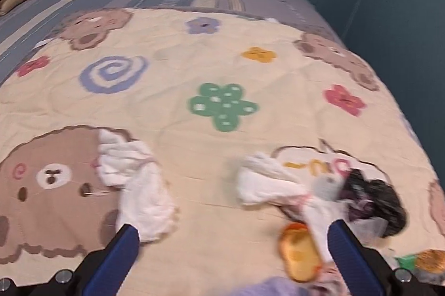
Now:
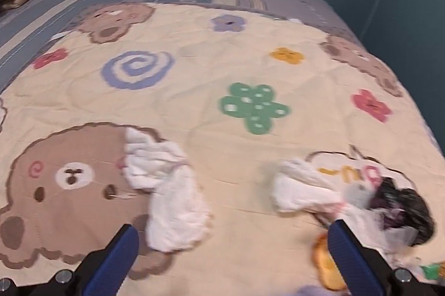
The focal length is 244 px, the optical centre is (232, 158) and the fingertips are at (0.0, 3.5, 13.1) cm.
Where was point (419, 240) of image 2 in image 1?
[390, 231]
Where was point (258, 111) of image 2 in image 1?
[226, 109]
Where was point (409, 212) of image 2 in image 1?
[378, 203]
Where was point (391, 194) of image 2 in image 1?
[359, 185]
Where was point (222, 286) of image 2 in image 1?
[188, 277]
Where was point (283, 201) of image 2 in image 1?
[246, 194]
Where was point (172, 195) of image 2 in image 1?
[139, 191]
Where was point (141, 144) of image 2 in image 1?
[113, 144]
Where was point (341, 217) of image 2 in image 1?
[307, 210]
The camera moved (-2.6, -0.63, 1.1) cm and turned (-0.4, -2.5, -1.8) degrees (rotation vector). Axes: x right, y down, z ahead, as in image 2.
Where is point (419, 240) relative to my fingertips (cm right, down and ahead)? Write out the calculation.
In image 1: (390, 231)
Lens distortion: too large to triangulate
Depth by eye ≈ 19.8 cm
Right of the camera ≈ 20.5 cm
Down from the camera ≈ 9.1 cm
Offset = (right, down, depth) - fingertips = (20.5, 9.1, 19.8) - (0.0, 3.5, 13.1) = (20.5, 5.6, 6.7) cm
Between the fingers? no
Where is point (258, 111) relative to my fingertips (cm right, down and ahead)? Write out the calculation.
In image 1: (226, 109)
Lens distortion: small
With the camera's turn undone = (226, 109) rotated by (0.4, 2.5, 1.8) degrees = (238, 107)
Disparity in x = 238 - 258 = -20 px
Pixels from centre = 238 - 232 = 6 px
Depth = (focal length * move right - pixels from centre * move ahead) / disparity = (244 * (-2.6) - 6 * 1.1) / (-20) = (-634.4 - 6.6) / (-20) = -641 / (-20) = 32.0 cm
Right of the camera = (x - centre x) * depth / focal length = (258 - 232) * 32.0 / 244 = 3.4 cm
Down from the camera = (y - centre y) * depth / focal length = (111 - 158) * 32.0 / 244 = -6.2 cm
Offset = (right, down, depth) - fingertips = (3.4, -6.2, 32.0) - (0.0, 3.5, 13.1) = (3.4, -9.7, 18.9) cm
Between the fingers? no
